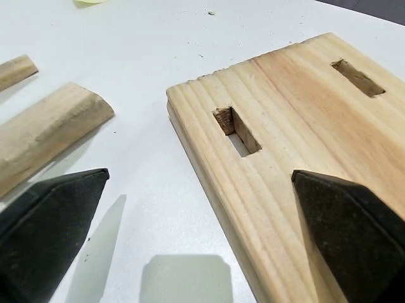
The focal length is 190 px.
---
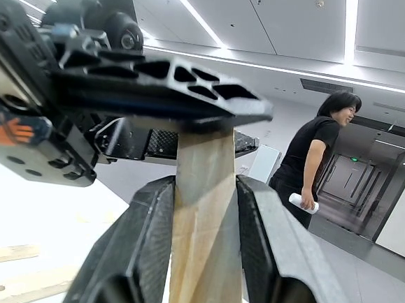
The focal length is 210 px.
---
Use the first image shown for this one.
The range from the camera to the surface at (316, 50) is 0.149 meters.
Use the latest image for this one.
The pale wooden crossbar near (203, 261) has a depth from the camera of 0.085 meters.
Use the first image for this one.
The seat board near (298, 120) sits 0.117 meters from the camera.
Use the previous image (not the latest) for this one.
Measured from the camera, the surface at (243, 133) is 0.124 meters away.
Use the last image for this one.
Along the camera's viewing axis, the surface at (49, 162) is 0.103 meters out.
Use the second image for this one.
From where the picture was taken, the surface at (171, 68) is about 0.087 meters away.
